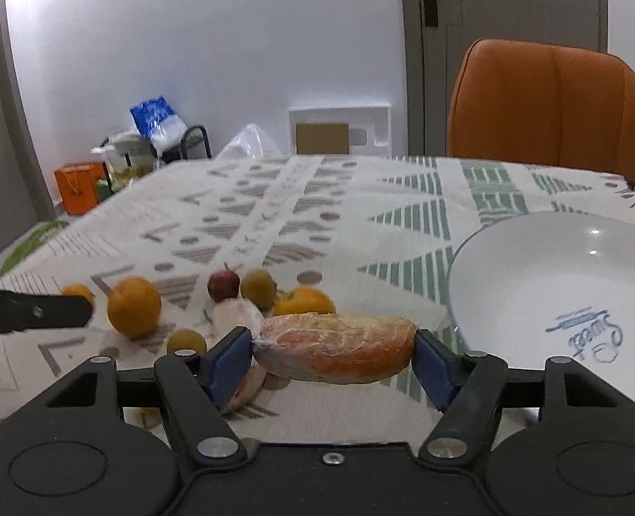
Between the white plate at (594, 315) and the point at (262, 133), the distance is 165.1 cm.
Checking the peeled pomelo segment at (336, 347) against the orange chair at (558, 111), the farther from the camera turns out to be the orange chair.
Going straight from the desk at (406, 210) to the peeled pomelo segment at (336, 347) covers 25.9 cm.
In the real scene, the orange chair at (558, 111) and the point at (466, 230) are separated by 51.1 cm, point to point.
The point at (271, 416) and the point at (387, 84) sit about 159.7 cm from each other.
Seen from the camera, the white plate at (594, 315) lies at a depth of 21.3 cm.
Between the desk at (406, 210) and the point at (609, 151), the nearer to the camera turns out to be the desk at (406, 210).
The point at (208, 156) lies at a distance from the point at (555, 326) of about 195.2 cm.
